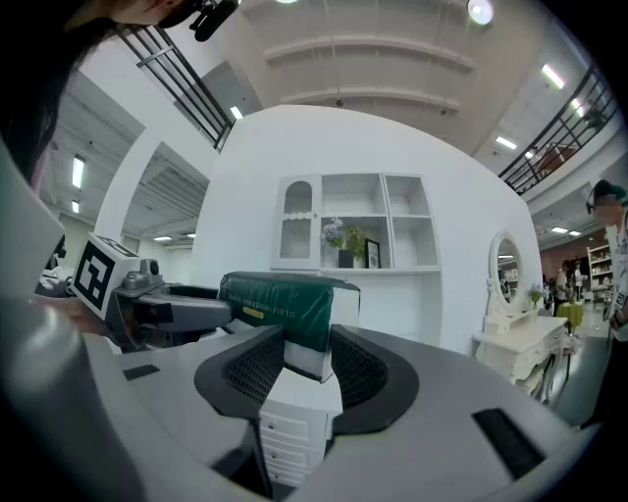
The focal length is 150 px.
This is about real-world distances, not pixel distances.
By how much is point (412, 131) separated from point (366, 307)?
1904 millimetres

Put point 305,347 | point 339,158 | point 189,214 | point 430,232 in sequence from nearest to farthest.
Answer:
point 305,347 → point 430,232 → point 339,158 → point 189,214

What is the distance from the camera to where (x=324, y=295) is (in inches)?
4.12

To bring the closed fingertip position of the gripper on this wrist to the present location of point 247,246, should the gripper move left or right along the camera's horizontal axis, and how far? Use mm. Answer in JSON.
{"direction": "left", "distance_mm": 542}

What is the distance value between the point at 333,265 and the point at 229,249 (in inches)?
36.13

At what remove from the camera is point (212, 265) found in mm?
1235

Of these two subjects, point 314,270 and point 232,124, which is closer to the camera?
point 314,270

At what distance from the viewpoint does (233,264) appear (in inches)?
46.49

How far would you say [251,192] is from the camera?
4.283 feet

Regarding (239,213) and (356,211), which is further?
(239,213)

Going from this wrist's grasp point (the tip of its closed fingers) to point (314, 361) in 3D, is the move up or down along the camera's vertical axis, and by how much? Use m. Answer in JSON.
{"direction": "down", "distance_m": 0.033}

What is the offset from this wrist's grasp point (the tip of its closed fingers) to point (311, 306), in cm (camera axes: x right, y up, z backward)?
(0.6, 1.1, 0.1)

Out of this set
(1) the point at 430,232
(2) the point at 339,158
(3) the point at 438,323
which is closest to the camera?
(3) the point at 438,323

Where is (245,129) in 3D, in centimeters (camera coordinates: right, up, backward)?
(-96.6, 172.4, -167.2)

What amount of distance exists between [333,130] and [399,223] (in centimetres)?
124.5

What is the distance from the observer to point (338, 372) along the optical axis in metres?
0.093

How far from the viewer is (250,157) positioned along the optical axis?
145.0cm

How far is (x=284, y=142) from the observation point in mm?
1400

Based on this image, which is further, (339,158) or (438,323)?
(339,158)

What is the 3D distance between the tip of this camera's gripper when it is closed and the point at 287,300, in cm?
2.0

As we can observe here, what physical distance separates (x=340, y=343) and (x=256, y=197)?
1416mm

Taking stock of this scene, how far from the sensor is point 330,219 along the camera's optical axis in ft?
2.882

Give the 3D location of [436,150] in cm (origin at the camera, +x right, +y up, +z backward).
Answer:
(128.6, 104.4, -111.0)

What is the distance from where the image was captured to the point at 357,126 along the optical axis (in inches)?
51.35

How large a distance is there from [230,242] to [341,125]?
1.701 meters

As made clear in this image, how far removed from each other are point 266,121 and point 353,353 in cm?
250.4

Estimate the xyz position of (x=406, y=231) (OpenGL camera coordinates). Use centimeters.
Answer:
(69.2, 13.5, -99.0)
